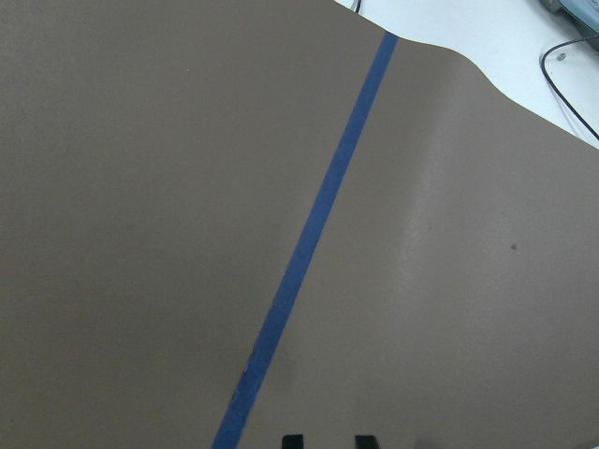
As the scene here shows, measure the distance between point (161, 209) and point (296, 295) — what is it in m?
0.079

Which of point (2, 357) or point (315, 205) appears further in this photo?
point (315, 205)

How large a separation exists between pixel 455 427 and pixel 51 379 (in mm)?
187

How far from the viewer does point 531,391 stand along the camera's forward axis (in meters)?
0.237

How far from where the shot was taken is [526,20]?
0.547m

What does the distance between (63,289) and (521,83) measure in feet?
1.670

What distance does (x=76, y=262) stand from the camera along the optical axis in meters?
0.194

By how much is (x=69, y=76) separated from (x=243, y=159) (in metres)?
0.099

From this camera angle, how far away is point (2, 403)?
0.168 m

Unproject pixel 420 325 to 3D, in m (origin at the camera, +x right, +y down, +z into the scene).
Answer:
(0.064, 0.052, 0.232)

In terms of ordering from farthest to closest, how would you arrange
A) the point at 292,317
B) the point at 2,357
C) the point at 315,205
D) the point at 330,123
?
the point at 330,123, the point at 315,205, the point at 292,317, the point at 2,357

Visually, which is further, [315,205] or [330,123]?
[330,123]

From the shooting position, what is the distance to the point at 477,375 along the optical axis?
231 millimetres

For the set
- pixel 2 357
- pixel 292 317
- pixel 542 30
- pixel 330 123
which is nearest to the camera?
pixel 2 357

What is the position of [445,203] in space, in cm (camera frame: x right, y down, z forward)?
(9.0, -1.5, 26.7)

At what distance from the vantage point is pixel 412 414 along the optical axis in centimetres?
21.3

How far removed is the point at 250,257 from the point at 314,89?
118 millimetres

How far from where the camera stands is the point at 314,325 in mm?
215

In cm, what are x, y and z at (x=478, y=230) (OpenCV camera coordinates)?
(11.0, 0.2, 26.7)

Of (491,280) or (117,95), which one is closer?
(117,95)

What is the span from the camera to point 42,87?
0.720ft

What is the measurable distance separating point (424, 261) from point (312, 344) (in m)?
0.083

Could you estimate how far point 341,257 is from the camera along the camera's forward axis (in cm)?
23.3
